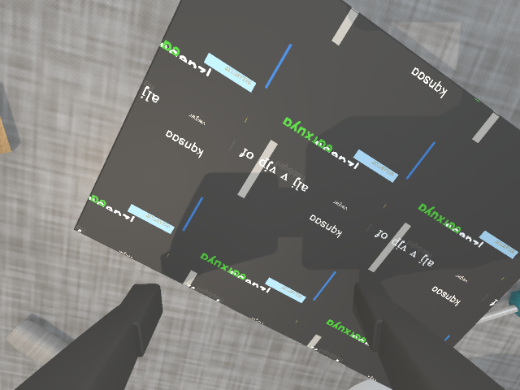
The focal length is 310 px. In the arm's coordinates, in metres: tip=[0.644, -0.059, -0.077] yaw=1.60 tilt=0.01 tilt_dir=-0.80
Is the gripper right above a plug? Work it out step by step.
Plug: at (36, 341)
Where the gripper would land: (257, 275)
Error right in the image ≈ -0.110 m
Error up in the image ≈ -0.048 m
Image right, in the arm's axes = (cos(yaw), sin(yaw)) = (cos(1.60), sin(1.60)) = (-0.029, 1.000)
Image up, in the arm's axes = (-sin(yaw), cos(yaw)) = (-1.000, -0.029)
Move = error right · image right + error up · image up = -0.110 · (-0.029, 1.000) + (-0.048) · (-1.000, -0.029) = (0.051, -0.109) m
Goal = tip + move = (0.644, -0.059) + (0.051, -0.109) = (0.695, -0.168) m
Length of the move = √(0.051² + (-0.109)²) = 0.120 m
Lined up (within 0.02 m)? 0.120 ≥ 0.02, so no
